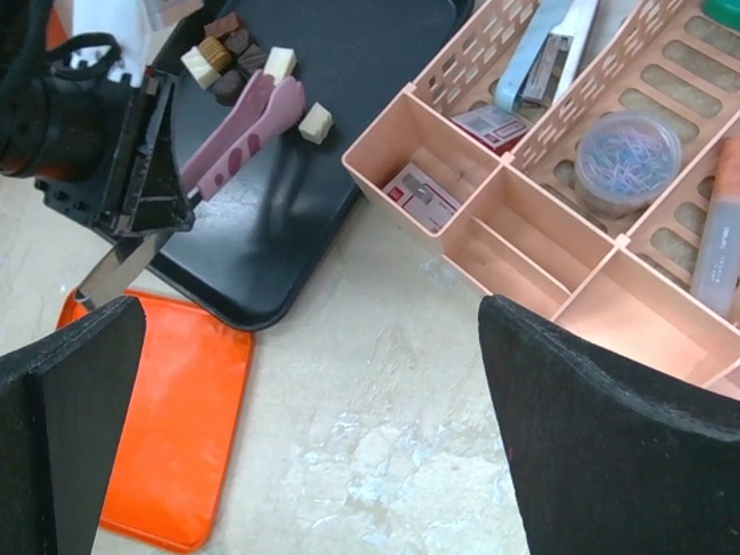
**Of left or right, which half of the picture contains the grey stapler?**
right

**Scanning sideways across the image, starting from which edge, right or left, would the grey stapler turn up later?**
left

